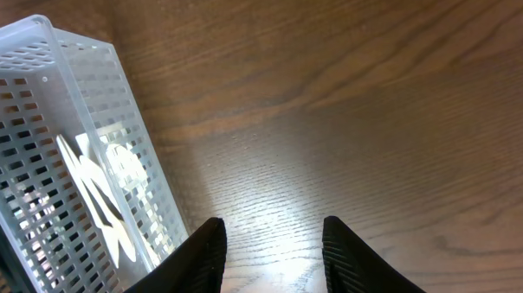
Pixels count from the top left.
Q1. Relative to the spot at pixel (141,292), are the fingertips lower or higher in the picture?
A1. The fingertips are higher in the picture.

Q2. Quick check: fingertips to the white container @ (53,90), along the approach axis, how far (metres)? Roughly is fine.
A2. Looks like 0.23 metres.

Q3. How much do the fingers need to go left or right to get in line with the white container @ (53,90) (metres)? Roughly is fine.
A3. 0.24 metres left, roughly.

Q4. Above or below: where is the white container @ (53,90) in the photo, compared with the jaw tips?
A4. In the photo, the white container @ (53,90) is above the jaw tips.

